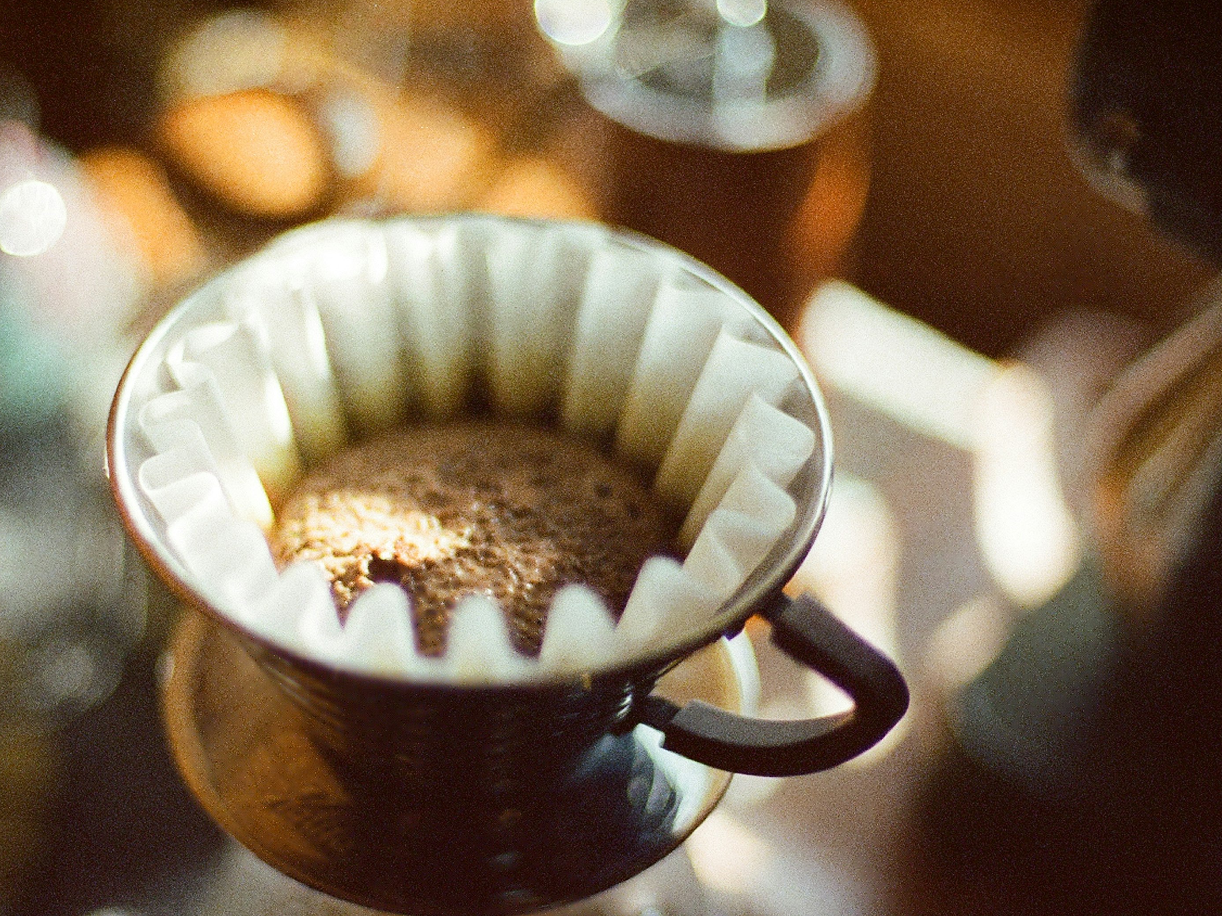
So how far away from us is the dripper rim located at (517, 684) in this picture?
20.2 centimetres
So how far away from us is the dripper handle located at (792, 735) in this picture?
22.7 centimetres
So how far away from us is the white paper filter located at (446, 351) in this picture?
28.2 centimetres
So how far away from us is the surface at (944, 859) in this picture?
33.7 centimetres
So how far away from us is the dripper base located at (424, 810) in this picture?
25.2 centimetres
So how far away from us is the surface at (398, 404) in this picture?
28.6 centimetres
